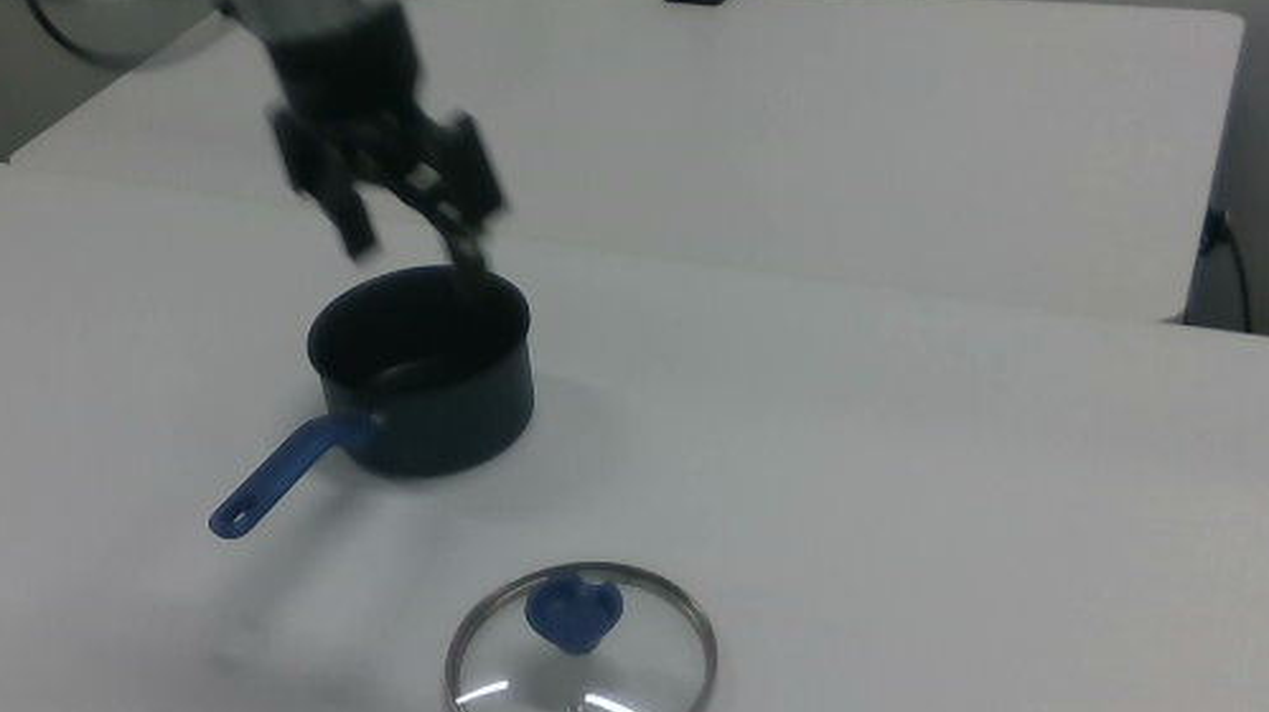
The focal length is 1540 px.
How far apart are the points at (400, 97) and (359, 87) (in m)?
0.02
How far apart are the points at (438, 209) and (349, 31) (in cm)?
10.5
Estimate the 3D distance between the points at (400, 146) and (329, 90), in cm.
4.9
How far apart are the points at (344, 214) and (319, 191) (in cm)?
2.1
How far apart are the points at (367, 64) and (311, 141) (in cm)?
11.7
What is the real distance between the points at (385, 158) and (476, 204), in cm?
5.4
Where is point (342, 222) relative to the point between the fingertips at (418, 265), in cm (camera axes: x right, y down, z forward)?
-4.4, -2.5, 1.0
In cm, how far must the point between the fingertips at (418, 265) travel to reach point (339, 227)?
5.2
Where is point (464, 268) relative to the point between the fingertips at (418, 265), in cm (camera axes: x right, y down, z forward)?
2.6, 0.3, -4.5
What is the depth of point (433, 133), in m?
0.77
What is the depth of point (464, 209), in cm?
78.9
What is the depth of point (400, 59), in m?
0.78
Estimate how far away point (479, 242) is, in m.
0.82
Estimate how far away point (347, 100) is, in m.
0.78
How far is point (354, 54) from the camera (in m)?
0.77
